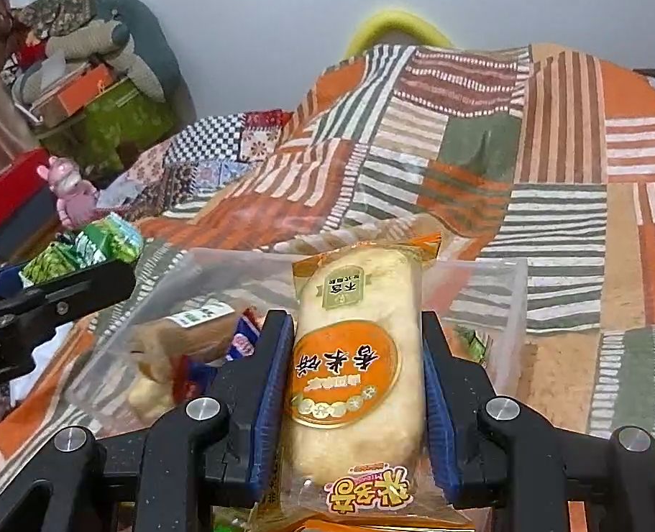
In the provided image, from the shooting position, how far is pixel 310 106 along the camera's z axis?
0.803 m

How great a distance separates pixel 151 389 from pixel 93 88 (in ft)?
4.964

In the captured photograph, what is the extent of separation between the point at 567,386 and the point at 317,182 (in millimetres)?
395

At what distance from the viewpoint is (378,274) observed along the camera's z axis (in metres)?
0.122

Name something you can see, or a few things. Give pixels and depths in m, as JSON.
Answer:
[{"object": "green packet", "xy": [85, 249], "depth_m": 0.179}, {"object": "orange label", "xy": [353, 367], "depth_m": 0.101}]

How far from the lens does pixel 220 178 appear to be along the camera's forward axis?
1.019 meters

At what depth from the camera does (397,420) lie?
0.090m

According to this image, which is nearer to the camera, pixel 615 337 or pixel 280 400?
pixel 280 400

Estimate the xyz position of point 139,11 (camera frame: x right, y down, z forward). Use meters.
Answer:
(-0.767, -0.986, 1.441)

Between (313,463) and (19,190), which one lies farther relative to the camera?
(19,190)

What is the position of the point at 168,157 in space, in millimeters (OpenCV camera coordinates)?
(-423, -279, 1099)

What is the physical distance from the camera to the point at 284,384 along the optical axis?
0.331 feet

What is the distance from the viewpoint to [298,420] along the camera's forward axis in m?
0.097

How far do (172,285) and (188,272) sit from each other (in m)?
0.019

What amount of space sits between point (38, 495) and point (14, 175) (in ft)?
3.971

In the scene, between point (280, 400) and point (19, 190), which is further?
point (19, 190)

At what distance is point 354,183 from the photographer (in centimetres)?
53.1

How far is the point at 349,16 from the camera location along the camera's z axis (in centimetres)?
135.2
